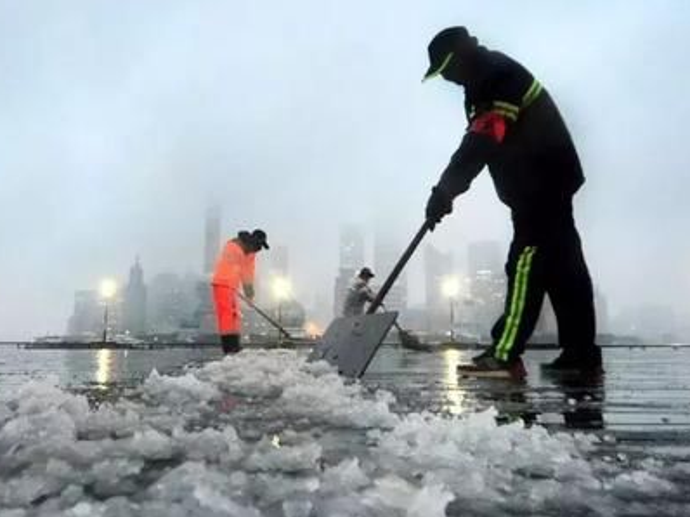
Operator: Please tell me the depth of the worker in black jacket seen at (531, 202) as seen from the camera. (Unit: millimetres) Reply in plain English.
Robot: The depth of the worker in black jacket seen at (531, 202) is 3276 mm.
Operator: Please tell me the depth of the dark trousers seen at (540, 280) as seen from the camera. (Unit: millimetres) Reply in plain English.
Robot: The depth of the dark trousers seen at (540, 280) is 3228 mm.
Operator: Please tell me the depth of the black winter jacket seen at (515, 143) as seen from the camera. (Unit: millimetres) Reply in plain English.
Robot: The depth of the black winter jacket seen at (515, 143) is 3276 mm.
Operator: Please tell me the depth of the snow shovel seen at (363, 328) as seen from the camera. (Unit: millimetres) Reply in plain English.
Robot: The depth of the snow shovel seen at (363, 328) is 3235 mm.
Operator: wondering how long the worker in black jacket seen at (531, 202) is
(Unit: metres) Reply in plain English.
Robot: The overall length of the worker in black jacket seen at (531, 202) works out to 1.759 m.
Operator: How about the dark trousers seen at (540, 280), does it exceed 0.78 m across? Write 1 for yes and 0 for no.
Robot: 0
